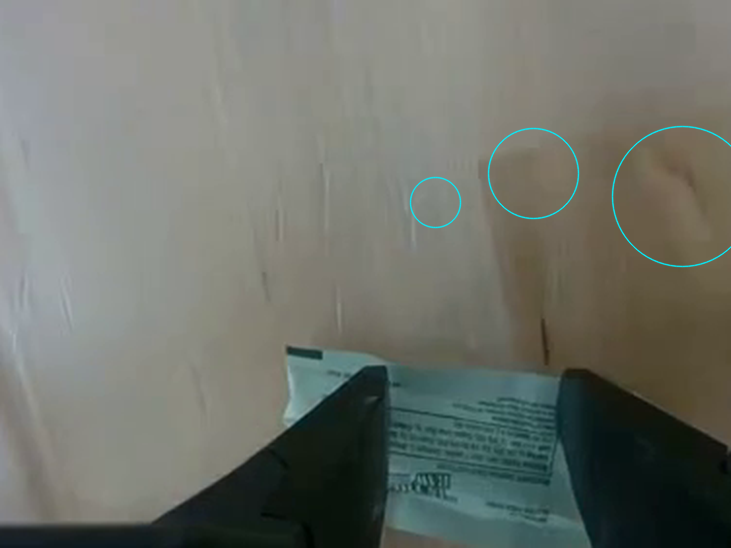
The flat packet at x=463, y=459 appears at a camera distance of 10 centimeters.
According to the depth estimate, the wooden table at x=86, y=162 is 11 centimeters from the camera.
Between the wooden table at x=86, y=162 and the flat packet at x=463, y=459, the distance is 8 centimeters.
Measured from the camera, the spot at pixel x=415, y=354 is 10 centimeters away.
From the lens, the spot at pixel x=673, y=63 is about 9 centimeters away.
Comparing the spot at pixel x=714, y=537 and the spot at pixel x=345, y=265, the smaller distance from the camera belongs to the spot at pixel x=714, y=537.
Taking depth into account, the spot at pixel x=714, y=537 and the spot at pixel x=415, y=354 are 5 centimeters apart.
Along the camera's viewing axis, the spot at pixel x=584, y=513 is 9 centimeters out.
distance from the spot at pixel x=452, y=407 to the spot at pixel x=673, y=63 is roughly 6 centimeters
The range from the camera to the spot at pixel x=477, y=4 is 9 centimeters.
